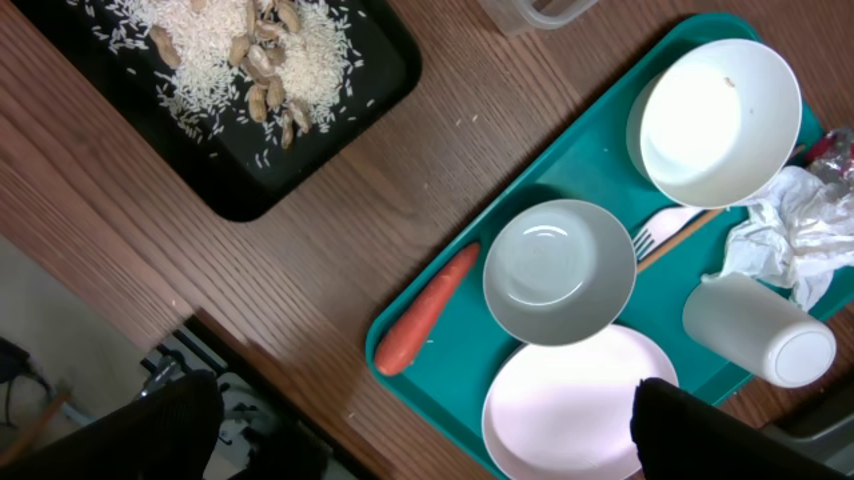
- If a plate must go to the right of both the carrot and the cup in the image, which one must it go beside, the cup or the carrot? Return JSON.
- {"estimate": "the cup"}
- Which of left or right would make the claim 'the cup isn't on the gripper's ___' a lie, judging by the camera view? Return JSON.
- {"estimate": "right"}
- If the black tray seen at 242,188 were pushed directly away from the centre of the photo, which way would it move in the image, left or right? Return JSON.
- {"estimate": "left"}
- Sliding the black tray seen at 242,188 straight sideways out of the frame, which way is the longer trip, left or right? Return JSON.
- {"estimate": "right"}
